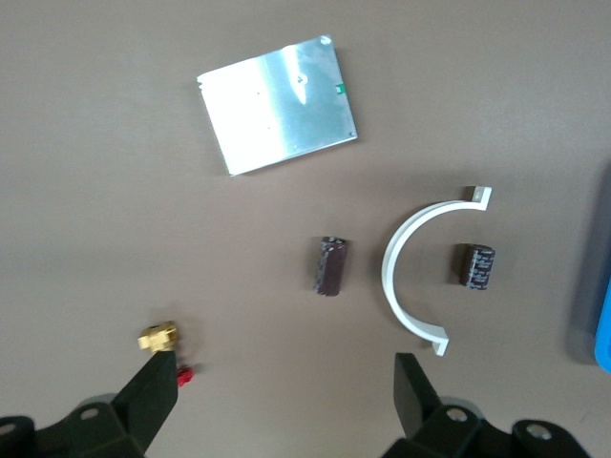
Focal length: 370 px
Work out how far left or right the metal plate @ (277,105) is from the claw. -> Around 0.8 in to the left.
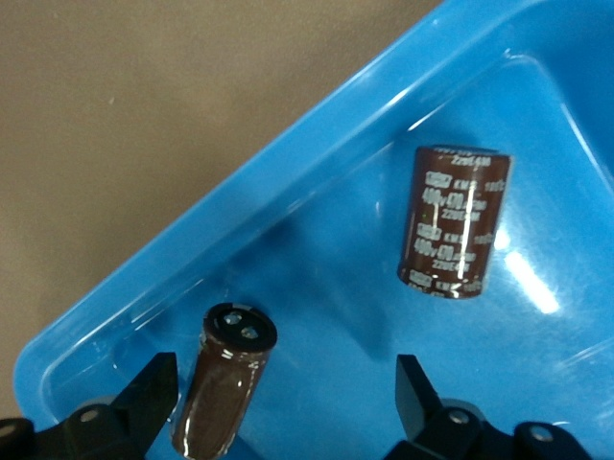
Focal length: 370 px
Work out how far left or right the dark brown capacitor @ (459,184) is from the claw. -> Around 2.1 in to the right.
